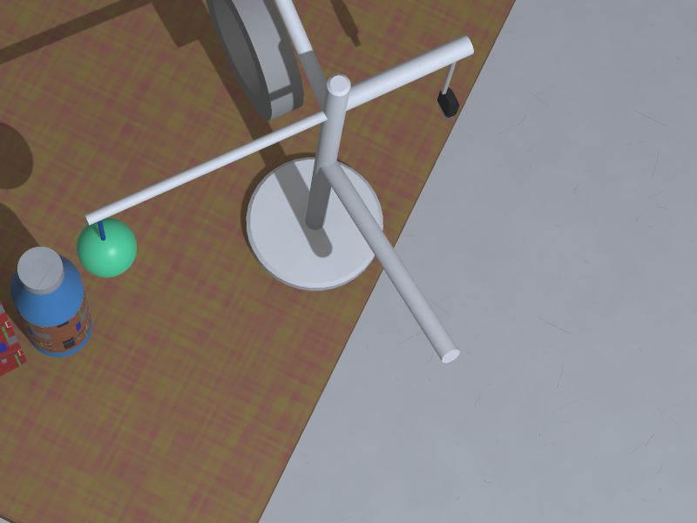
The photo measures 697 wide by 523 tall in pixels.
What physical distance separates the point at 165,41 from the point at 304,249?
0.206 m

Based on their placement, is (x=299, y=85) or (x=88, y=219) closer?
(x=88, y=219)

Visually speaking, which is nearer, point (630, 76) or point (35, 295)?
point (35, 295)

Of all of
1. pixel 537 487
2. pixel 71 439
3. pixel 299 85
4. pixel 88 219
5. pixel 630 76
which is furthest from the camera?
pixel 630 76

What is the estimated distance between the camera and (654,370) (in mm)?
2201

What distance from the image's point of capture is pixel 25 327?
128.0 centimetres

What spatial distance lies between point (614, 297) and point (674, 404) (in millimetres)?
151

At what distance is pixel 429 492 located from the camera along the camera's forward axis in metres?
2.138

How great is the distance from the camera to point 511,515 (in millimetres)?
2138

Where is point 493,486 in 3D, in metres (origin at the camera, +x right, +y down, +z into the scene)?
(0.174, 0.270, 2.146)

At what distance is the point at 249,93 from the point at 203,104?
0.154 meters

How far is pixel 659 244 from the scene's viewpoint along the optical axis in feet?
7.374

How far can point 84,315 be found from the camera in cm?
127.8

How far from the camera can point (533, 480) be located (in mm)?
2151

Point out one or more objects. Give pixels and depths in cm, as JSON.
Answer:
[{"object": "plug", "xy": [448, 104], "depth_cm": 121.7}, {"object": "ball", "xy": [107, 250], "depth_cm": 115.6}]

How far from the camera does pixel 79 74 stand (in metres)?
1.398

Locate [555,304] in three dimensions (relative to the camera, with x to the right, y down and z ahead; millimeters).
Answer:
(256, 53, 2216)

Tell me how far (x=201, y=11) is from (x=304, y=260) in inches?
8.83
